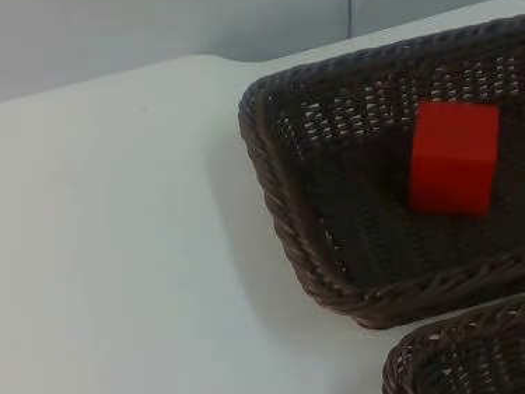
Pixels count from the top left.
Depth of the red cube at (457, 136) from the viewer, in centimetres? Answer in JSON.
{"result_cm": 51.6}
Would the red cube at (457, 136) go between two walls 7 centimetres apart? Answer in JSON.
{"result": true}
